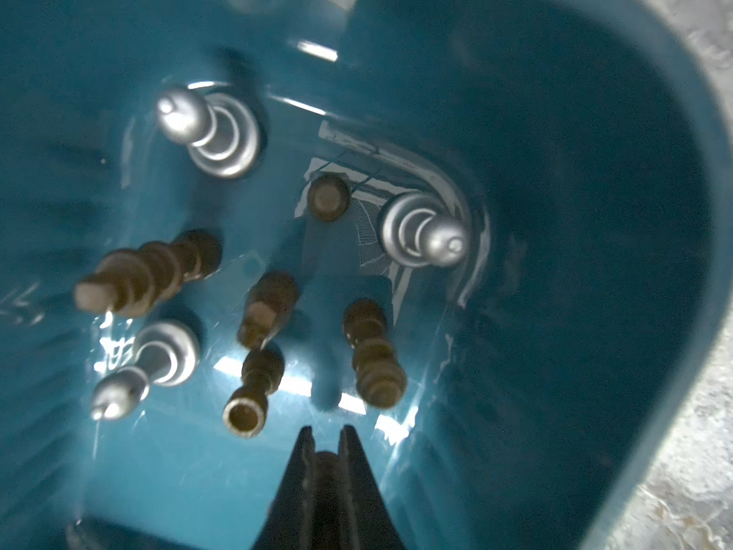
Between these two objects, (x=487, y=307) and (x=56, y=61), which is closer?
(x=56, y=61)

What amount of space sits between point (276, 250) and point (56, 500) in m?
0.14

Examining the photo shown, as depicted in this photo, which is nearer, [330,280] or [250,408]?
[250,408]

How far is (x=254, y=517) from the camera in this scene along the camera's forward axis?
0.14 metres

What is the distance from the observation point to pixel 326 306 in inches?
4.78

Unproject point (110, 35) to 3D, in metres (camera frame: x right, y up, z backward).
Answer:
(-0.071, 0.062, -0.076)

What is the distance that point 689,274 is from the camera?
6.9 cm

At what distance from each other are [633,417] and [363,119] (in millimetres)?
104

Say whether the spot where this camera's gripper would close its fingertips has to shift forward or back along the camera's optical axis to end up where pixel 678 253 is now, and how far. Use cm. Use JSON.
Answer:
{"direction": "back", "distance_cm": 2.6}

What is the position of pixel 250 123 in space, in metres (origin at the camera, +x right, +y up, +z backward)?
(-0.039, 0.047, -0.097)

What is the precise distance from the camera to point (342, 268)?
119mm

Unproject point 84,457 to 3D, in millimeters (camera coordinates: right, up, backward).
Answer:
(-122, -73, -120)

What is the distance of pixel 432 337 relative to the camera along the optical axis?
130 millimetres

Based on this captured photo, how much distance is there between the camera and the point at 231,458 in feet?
0.42

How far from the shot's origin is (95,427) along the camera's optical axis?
11.8 centimetres

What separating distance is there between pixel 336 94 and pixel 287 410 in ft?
0.38

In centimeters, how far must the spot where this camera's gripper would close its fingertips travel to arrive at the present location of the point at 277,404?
4.2

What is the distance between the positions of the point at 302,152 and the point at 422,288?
6.6cm

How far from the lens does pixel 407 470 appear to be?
13.6 cm

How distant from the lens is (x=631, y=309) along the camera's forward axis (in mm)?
78

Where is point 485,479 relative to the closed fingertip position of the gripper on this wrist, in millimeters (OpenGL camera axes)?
(47, -11, -7)

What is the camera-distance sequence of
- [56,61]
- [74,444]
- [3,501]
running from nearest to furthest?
1. [56,61]
2. [3,501]
3. [74,444]

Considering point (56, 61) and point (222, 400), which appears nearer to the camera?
point (56, 61)

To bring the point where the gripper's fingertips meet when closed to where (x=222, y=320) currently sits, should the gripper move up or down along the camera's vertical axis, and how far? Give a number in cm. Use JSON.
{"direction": "up", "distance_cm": 3.2}

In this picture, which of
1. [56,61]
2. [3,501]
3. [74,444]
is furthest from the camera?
[74,444]

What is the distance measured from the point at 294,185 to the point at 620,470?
113 millimetres

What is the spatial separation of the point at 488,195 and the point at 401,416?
0.295ft
